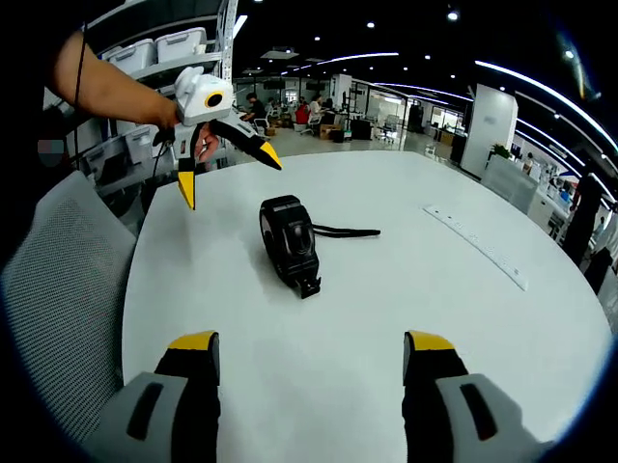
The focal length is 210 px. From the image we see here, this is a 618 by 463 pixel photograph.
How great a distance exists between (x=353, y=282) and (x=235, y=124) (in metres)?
0.271

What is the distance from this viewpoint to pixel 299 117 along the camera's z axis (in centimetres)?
426.3

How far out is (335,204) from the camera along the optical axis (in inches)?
15.35

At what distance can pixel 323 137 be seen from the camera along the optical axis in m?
3.989

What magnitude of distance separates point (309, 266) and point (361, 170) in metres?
0.451

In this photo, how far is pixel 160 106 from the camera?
0.619ft

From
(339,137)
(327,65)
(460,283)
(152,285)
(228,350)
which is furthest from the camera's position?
(327,65)

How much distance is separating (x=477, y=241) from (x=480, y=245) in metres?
0.012

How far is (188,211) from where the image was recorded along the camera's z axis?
1.171 ft

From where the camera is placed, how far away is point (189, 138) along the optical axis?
210 mm

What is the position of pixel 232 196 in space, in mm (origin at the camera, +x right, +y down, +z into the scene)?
(-172, -91, 409)

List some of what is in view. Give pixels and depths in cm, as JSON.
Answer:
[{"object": "tape measure", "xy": [291, 242], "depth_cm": 20.4}]

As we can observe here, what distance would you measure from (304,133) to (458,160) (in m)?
3.724

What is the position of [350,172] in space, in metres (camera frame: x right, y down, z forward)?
(0.108, -0.188, 0.550)

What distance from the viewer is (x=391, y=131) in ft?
13.786

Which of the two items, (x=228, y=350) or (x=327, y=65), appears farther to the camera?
(x=327, y=65)

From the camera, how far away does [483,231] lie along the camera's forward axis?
350 mm

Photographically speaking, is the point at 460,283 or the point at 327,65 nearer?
the point at 460,283
